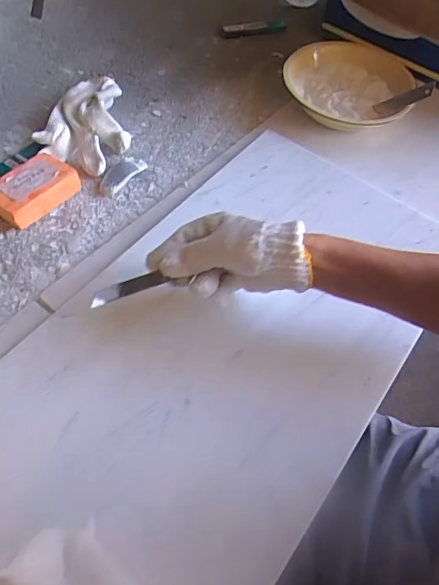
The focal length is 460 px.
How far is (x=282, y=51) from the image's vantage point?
0.74 meters

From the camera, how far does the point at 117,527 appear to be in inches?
13.95

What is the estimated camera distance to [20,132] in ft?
2.09

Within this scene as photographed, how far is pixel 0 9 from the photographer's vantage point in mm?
785

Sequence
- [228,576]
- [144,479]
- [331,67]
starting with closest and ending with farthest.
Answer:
1. [228,576]
2. [144,479]
3. [331,67]

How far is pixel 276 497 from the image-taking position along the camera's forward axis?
1.264ft

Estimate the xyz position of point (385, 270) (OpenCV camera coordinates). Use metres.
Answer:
(0.145, -0.019, 0.390)

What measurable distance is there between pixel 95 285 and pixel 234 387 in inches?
7.05

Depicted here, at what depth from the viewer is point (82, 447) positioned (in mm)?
393

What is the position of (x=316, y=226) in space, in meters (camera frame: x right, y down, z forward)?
(0.116, -0.079, 0.538)

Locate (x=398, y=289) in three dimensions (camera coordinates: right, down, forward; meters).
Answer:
(0.156, -0.003, 0.391)

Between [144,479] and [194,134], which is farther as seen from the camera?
[194,134]

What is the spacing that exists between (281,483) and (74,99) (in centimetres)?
53.9

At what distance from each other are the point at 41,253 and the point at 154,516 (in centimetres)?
31.0

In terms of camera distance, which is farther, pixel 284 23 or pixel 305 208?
pixel 284 23

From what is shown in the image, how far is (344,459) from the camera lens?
1.334 ft

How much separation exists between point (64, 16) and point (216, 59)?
278mm

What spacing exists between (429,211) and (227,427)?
36.4 cm

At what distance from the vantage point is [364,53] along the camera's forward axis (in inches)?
27.12

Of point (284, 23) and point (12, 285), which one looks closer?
point (12, 285)

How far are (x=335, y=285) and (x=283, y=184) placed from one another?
211mm

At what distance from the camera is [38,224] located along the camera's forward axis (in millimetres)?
546

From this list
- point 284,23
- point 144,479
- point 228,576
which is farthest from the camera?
point 284,23
